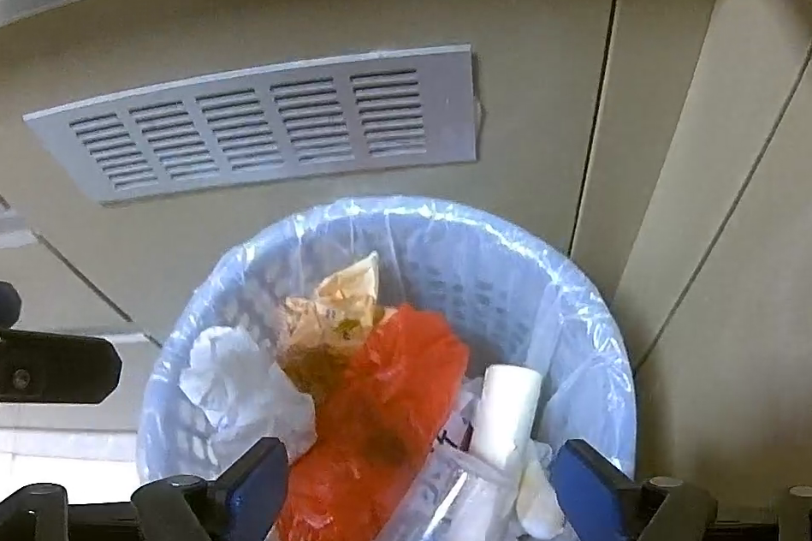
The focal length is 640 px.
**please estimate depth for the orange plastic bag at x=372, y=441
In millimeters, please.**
313 millimeters.

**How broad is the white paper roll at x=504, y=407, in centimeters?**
3.2 centimeters.

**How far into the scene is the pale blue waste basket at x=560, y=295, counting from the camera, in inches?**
12.6 inches.

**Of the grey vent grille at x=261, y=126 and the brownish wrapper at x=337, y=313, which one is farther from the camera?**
The brownish wrapper.

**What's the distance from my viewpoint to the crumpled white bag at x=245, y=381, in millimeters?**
322 millimeters.

